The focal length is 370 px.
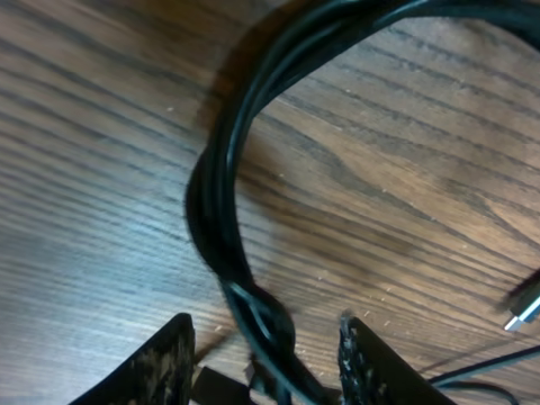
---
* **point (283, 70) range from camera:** 9 cm.
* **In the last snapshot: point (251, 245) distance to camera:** 13 cm.
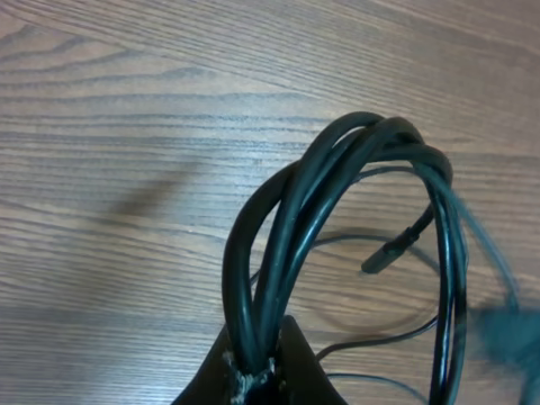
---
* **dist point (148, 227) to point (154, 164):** 5 cm.
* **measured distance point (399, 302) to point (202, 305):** 18 cm.
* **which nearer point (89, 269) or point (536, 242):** Point (89, 269).
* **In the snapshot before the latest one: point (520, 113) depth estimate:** 11 cm.
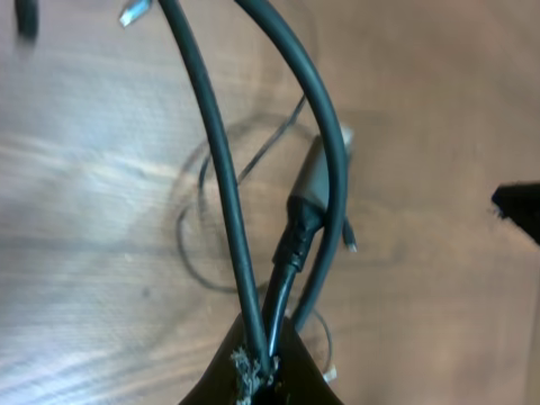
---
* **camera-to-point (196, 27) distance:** 33 cm.
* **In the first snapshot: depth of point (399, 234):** 13 cm.
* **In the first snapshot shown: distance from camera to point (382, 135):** 11 cm.
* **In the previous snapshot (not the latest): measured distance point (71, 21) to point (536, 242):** 46 cm.
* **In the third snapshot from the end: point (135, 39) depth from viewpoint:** 9 cm.
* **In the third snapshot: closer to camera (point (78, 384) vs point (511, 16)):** Point (78, 384).
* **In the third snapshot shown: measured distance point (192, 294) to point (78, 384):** 12 cm.
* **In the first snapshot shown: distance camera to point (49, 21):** 8 cm.
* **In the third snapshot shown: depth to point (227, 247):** 37 cm.
